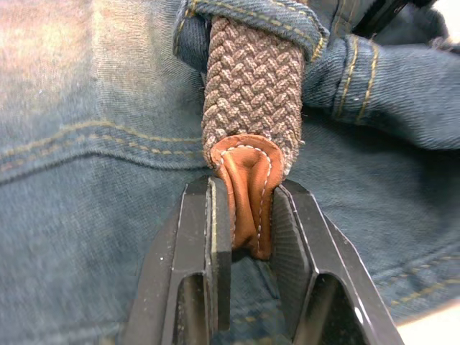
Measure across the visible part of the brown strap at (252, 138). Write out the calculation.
Actual span ≈ 3.3 cm
Edges: (203, 134), (299, 143)
Span in pixels = √((299 − 203)² + (143 − 134)²) = 96 px
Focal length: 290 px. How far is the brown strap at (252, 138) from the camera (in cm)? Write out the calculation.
Distance from the camera = focal length × actual span / span in pixels = 290 × 3.3 / 96 = 10.0 cm
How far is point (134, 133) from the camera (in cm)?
10.7
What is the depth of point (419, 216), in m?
0.101
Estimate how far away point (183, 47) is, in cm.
9.5
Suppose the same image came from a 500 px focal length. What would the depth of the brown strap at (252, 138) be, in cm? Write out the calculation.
Distance from the camera = focal length × actual span / span in pixels = 500 × 3.3 / 96 = 17.2 cm
